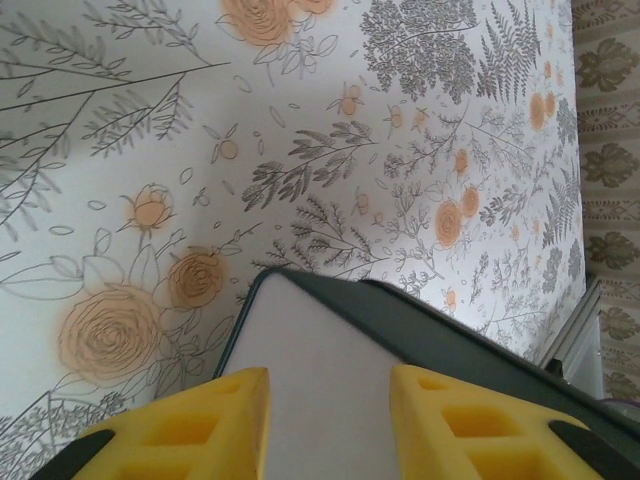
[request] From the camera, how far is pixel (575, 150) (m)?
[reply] 0.533 metres
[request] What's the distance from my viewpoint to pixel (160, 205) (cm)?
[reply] 17.2 centimetres
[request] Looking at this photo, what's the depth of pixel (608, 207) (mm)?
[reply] 597 millimetres
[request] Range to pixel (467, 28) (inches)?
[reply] 12.9 inches
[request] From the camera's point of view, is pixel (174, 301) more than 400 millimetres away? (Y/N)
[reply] N
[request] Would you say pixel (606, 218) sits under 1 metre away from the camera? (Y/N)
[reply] Y
